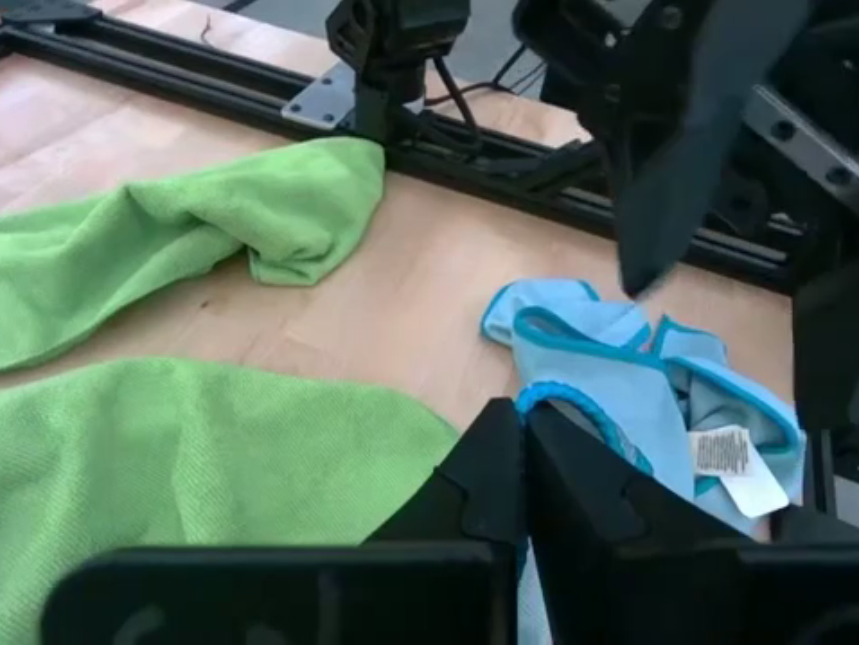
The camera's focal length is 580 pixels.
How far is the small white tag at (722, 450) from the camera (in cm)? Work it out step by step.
Physical span ≈ 2.8 cm
Opposite edges: (692, 450), (748, 450)
Span in the image = 748 − 692 = 56 px
Distance = focal length × physical span / span in the image = 580 × 2.8 / 56 = 29.0 cm
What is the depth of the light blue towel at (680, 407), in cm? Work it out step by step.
Physical span ≈ 20.8 cm
Opposite edges: (491, 306), (802, 473)
Span in the image = √((802 − 491)² + (473 − 306)²) = 353 px
Distance = focal length × physical span / span in the image = 580 × 20.8 / 353 = 34.2 cm
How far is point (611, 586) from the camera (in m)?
0.060
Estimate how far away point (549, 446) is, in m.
0.084
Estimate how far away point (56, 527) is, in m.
0.247
